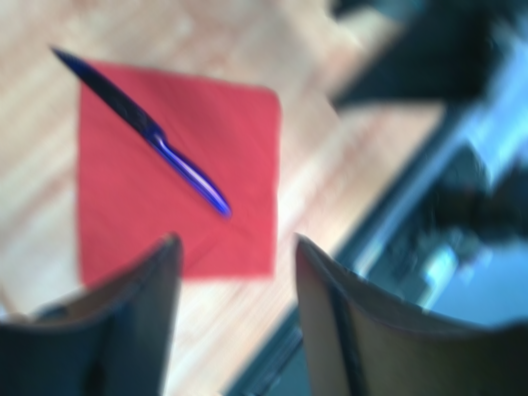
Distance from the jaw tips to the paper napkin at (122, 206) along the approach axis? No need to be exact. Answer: 5 inches
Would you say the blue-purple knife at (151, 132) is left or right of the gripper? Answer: left
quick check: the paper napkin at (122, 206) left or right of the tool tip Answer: left
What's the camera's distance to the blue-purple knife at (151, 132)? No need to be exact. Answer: 13 inches
